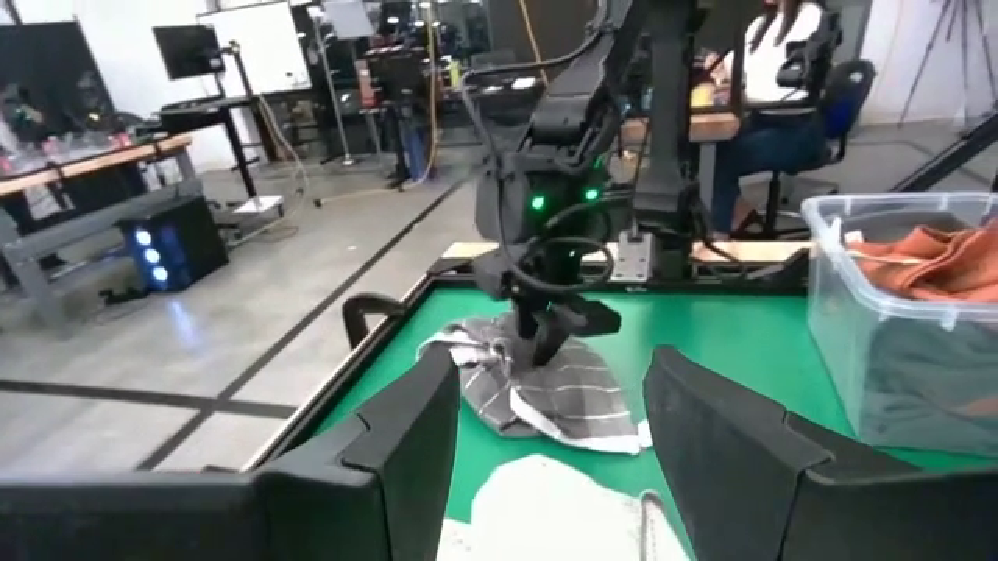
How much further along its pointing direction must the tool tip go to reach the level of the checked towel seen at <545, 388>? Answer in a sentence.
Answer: Measured along the approach axis, the fingertips are short of the checked towel seen at <545, 388> by 36.4 centimeters.
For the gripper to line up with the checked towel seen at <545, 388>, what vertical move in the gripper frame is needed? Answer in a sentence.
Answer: Viewed through the wrist-mounted camera, the checked towel seen at <545, 388> is displaced vertically from the gripper's boresight by 22.7 centimeters down.
